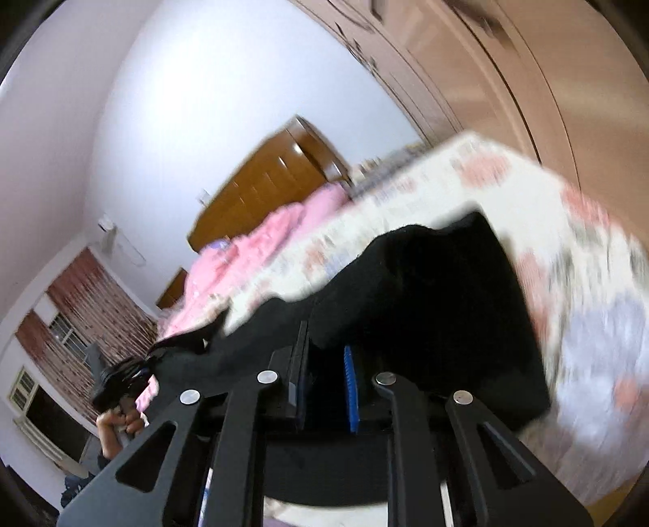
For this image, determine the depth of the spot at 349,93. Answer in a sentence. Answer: The spot at 349,93 sits 56.5 in from the camera.
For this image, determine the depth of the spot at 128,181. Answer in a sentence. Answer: The spot at 128,181 sits 86.0 in from the camera.
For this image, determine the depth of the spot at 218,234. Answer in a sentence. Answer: The spot at 218,234 sits 89.7 in from the camera.
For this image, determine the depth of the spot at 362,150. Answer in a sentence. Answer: The spot at 362,150 sits 67.0 in from the camera.
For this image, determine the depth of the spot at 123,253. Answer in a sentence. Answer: The spot at 123,253 sits 119.7 in from the camera.
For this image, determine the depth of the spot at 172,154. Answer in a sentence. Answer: The spot at 172,154 sits 76.1 in from the camera.
